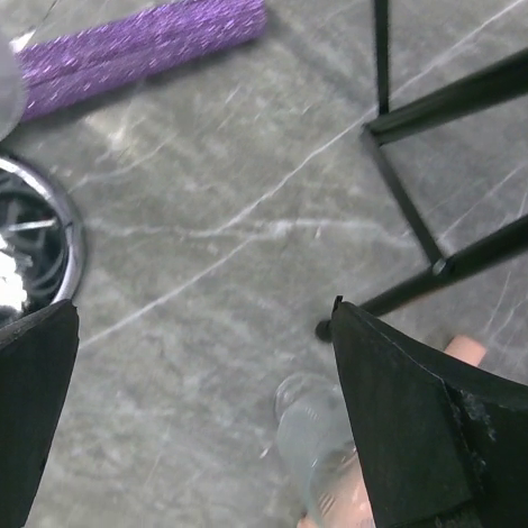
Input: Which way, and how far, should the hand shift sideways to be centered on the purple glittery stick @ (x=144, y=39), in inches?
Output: The off-center distance of the purple glittery stick @ (x=144, y=39) from the gripper centerline is 1.9 inches to the left.
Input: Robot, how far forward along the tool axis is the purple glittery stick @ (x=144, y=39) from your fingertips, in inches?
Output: The remaining forward travel before the fingers are even with the purple glittery stick @ (x=144, y=39) is 8.7 inches.
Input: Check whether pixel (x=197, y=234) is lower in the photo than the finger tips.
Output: No.
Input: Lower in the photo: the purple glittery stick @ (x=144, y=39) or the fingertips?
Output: The fingertips are lower in the photo.
